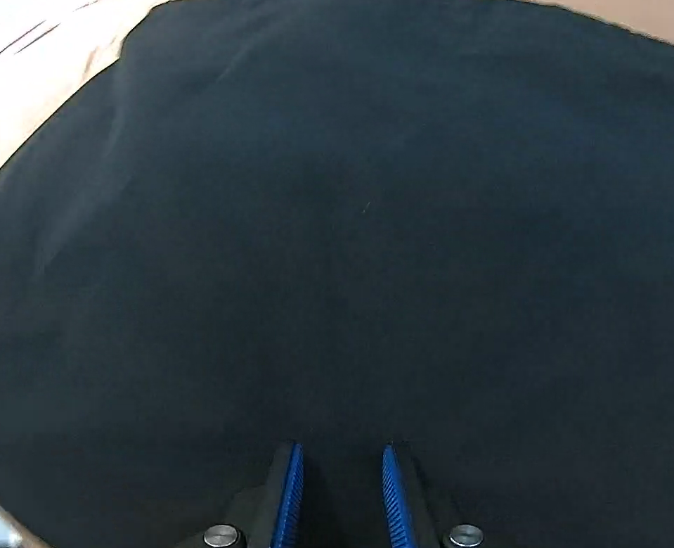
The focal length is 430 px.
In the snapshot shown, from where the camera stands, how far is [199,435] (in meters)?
0.115

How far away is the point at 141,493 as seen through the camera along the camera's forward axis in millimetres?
108

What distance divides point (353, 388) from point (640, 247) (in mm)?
106

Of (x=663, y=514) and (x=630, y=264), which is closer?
(x=663, y=514)

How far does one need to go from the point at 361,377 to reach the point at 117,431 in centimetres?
7.7

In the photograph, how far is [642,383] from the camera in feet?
0.339

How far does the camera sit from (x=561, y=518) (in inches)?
3.63

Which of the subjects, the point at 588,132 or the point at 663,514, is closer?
the point at 663,514

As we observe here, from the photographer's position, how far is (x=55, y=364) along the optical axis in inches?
5.36

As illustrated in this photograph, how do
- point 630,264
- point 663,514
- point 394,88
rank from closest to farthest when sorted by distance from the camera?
point 663,514, point 630,264, point 394,88

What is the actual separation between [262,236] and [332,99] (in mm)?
67

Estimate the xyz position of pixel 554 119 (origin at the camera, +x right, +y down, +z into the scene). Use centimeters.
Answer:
(8.2, -6.3, 15.0)

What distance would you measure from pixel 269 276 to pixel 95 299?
0.224 ft

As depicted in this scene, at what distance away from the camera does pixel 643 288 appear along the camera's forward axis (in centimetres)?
11.7

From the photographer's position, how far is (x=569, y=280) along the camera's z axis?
0.120 m

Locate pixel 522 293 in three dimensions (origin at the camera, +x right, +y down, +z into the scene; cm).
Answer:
(5.3, 0.4, 12.0)

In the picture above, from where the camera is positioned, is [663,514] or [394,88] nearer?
[663,514]

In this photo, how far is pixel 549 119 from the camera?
0.150 meters

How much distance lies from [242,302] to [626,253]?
123 mm

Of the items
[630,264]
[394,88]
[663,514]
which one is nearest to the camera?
[663,514]

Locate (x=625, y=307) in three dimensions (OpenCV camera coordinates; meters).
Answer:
(0.087, 0.006, 0.115)

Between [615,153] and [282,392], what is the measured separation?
146 millimetres

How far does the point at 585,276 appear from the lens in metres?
0.121
